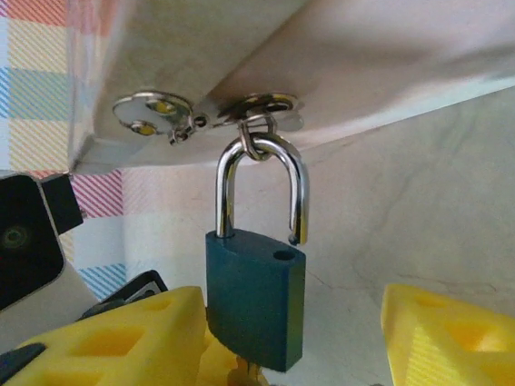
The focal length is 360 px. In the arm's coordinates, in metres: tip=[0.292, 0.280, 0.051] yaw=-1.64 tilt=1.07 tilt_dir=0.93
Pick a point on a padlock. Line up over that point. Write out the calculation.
Padlock: pixel (255, 272)
Going straight down, the gripper lands at: (292, 303)
Offset right in the picture ≈ 0.008 m, after correcting for the viewing angle (in raw pixels, the point is left of the landing spot)
Offset up in the picture ≈ 0.012 m
Picture right, in the arm's axes = (cos(yaw), sin(yaw)) = (cos(-1.64), sin(-1.64)) = (-0.069, -0.998)
Picture up, in the arm's axes = (-sin(yaw), cos(yaw)) = (0.998, -0.069)
Move = offset right × picture right + offset up × picture up = 0.008 × (-0.069, -0.998) + 0.012 × (0.998, -0.069) = (0.011, -0.009) m
Target = tip + move = (0.292, 0.280) + (0.011, -0.009) = (0.303, 0.271) m
Distance to move = √(0.011² + (-0.009)²) = 0.014 m
Lined up already (within 0.02 m)? 0.014 < 0.02, so yes
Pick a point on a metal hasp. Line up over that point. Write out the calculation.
Metal hasp: pixel (269, 143)
Going straight down, the gripper lands at: (292, 303)
Offset right in the picture ≈ 0.009 m, after correcting for the viewing angle (in raw pixels, the point is left of the landing spot)
Offset up in the picture ≈ 0.041 m
Picture right, in the arm's axes = (cos(yaw), sin(yaw)) = (cos(-1.64), sin(-1.64)) = (-0.069, -0.998)
Picture up, in the arm's axes = (-sin(yaw), cos(yaw)) = (0.998, -0.069)
Move = offset right × picture right + offset up × picture up = 0.009 × (-0.069, -0.998) + 0.041 × (0.998, -0.069) = (0.040, -0.012) m
Target = tip + move = (0.292, 0.280) + (0.040, -0.012) = (0.332, 0.268) m
Distance to move = √(0.040² + (-0.012)²) = 0.042 m
Lined up already (within 0.02 m)? 0.042 ≥ 0.02, so no
